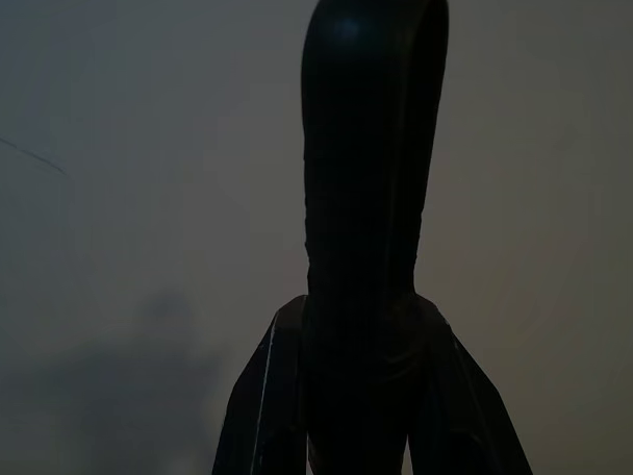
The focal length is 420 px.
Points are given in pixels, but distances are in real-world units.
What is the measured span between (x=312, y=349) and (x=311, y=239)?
2.0 centimetres

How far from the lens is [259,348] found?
0.08 meters

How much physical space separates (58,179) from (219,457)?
237mm

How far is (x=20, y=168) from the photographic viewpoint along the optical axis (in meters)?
0.24

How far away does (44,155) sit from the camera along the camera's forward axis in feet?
0.78

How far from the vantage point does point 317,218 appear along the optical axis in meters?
0.06

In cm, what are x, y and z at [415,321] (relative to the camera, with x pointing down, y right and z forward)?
(1.5, 1.7, 7.5)

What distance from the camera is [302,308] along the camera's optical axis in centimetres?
8.6

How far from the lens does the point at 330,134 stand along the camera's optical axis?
0.186 ft

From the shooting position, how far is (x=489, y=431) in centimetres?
6.5

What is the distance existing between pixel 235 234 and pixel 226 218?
1.4 cm

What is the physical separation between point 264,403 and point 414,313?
30 millimetres

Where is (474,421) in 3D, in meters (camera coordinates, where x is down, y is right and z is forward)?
(0.029, 0.024, 0.066)

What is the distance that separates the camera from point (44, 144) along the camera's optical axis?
0.23m

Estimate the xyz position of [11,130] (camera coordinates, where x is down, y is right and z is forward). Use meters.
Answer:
(-0.058, -0.165, 0.227)

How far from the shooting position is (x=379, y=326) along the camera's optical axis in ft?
0.22
